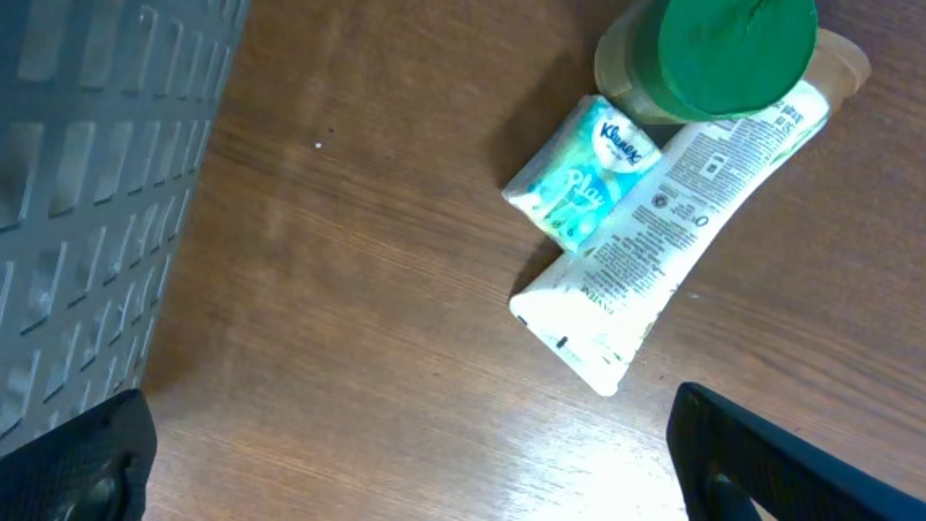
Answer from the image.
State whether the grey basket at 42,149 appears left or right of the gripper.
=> Left.
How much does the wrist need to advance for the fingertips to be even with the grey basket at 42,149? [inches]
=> Around 2.0 in.
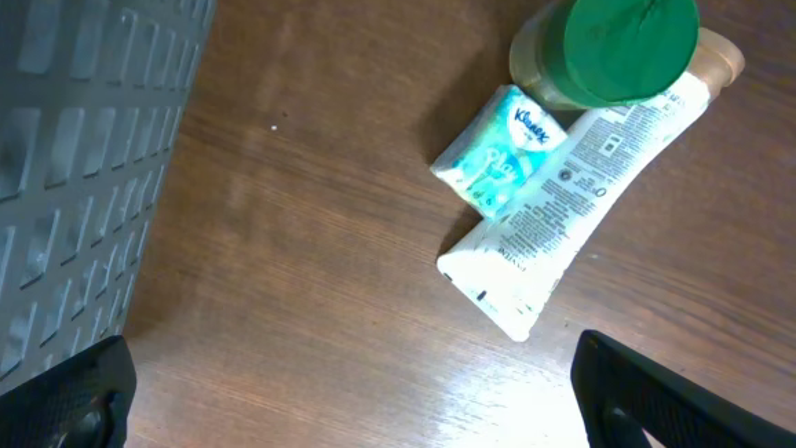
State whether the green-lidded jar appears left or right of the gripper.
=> Right.
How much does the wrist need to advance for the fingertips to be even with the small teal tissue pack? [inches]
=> Around 7.5 in.
